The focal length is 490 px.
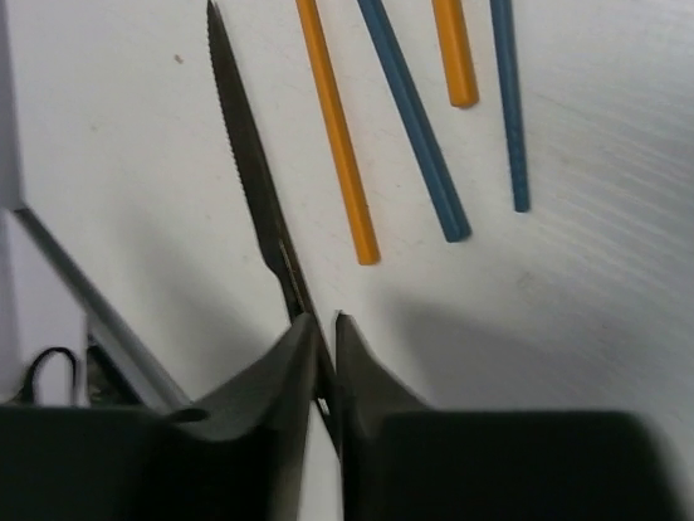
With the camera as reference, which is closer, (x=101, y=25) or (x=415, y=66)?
(x=415, y=66)

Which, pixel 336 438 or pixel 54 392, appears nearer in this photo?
pixel 336 438

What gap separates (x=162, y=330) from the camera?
33.2cm

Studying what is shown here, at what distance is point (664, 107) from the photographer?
11.7 centimetres

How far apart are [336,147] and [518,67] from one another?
70 mm

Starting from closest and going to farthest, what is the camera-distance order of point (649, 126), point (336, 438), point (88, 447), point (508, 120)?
point (88, 447), point (649, 126), point (508, 120), point (336, 438)

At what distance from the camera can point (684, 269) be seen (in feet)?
0.398

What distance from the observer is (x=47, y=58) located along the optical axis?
360 mm

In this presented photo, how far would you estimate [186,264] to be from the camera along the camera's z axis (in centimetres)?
28.8

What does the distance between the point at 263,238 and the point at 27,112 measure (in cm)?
32.1

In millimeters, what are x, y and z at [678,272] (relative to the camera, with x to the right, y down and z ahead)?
(83, 3, 122)

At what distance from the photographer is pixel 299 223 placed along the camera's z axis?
0.213 m

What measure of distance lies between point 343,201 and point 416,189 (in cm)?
3.1

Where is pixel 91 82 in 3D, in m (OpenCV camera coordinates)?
(-0.166, -0.116, 0.320)

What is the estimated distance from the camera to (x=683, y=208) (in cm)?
11.9

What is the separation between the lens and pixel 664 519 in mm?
29

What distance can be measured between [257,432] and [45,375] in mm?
610

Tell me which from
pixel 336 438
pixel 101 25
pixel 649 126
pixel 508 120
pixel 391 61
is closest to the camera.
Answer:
pixel 649 126

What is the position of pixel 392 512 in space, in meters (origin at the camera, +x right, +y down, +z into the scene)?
(0.003, 0.018, 0.035)

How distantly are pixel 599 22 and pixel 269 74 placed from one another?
127 mm

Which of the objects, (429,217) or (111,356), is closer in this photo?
(429,217)

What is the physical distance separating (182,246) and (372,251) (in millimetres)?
146

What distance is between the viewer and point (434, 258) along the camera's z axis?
17.1 centimetres
